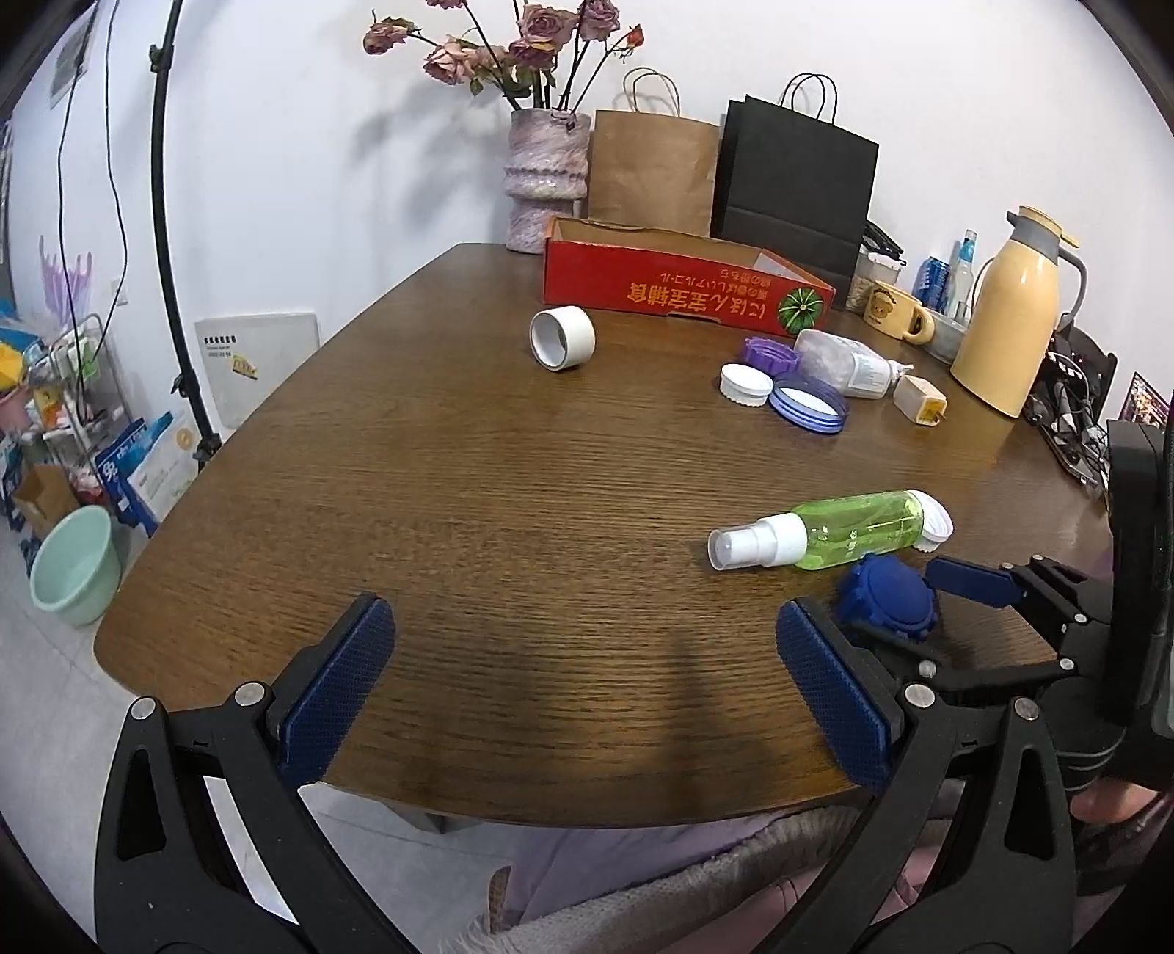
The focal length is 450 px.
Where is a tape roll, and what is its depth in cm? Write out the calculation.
Pixel: (560, 336)
Opposite edges: (556, 307), (568, 369)
Size in pixels = √((568 − 556)² + (369 − 307)²) = 63 px
True size ≈ 4.4 cm
Depth = focal length × true size / size in pixels = 450 × 4.4 / 63 = 31.4 cm
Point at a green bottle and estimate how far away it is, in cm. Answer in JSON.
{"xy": [821, 534], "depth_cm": 18.0}
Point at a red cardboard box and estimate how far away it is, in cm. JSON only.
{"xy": [596, 266], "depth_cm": 41.0}
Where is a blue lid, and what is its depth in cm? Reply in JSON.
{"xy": [882, 591], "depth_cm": 16.2}
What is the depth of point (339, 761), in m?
0.106
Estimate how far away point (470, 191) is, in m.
0.661
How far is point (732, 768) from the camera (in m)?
0.120
